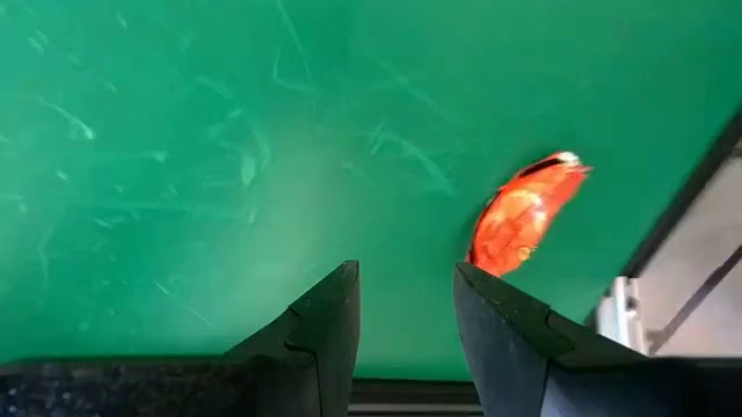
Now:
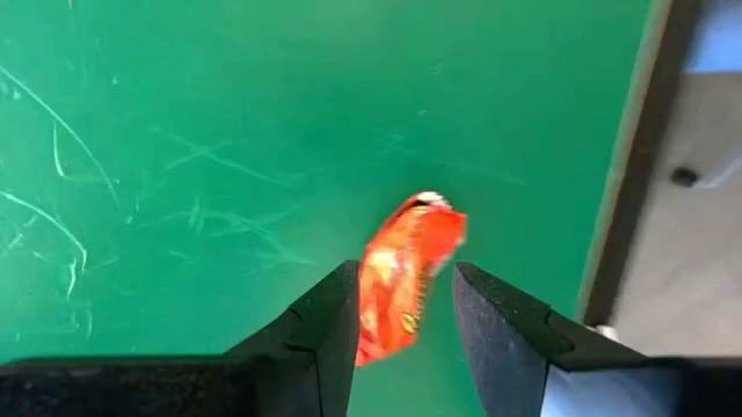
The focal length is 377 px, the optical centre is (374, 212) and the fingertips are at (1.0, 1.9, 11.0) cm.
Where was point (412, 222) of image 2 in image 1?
[551, 176]
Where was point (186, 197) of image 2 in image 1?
[374, 118]
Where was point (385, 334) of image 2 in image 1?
[506, 261]
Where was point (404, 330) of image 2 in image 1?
[518, 259]
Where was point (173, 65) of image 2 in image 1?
out of view
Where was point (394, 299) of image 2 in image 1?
[519, 233]
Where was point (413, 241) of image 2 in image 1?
[546, 189]
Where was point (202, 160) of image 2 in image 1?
[398, 88]
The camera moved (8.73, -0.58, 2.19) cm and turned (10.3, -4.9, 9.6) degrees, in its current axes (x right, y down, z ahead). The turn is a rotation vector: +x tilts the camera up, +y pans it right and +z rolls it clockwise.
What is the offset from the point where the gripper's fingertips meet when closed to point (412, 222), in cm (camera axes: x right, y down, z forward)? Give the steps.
In image 1: (551, 176)
Lens distortion: small
Without the rotation = (551, 176) rotated by (-10.3, 4.9, -9.6) degrees = (587, 211)
Shift in x = 587 - 412 = 175 px
Pixels from centre = 587 - 374 = 213 px
Depth = (focal length * move right - pixels from centre * move ahead) / shift = (377 * 8.73 - 213 * 2.19) / 175 = (3291.21 - 466.47) / 175 = 2824.74 / 175 = 16.1 cm
Right of the camera = (x - centre x) * depth / focal length = (412 - 374) * 16.1 / 377 = 1.6 cm
Down from the camera = (y - centre y) * depth / focal length = (222 - 212) * 16.1 / 377 = 0.4 cm
Offset = (right, down, depth) - fingertips = (1.6, 0.4, 16.1) - (1.0, 1.9, 11.0) = (0.6, -1.5, 5.1) cm
Between the fingers? no
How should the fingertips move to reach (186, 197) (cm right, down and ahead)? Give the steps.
In image 1: (374, 118)
Lens distortion: small
Without the rotation = (374, 118) rotated by (-10.3, 4.9, -9.6) degrees = (396, 186)
Shift in x = 396 - 186 = 210 px
Pixels from centre = 396 - 374 = 22 px
Depth = (focal length * move right - pixels from centre * move ahead) / shift = (377 * 8.73 - 22 * 2.19) / 210 = (3291.21 - 48.18) / 210 = 3243.03 / 210 = 15.4 cm
Right of the camera = (x - centre x) * depth / focal length = (186 - 374) * 15.4 / 377 = -7.7 cm
Down from the camera = (y - centre y) * depth / focal length = (197 - 212) * 15.4 / 377 = -0.6 cm
Offset = (right, down, depth) - fingertips = (-7.7, -0.6, 15.4) - (1.0, 1.9, 11.0) = (-8.7, -2.5, 4.4) cm
Between the fingers? no
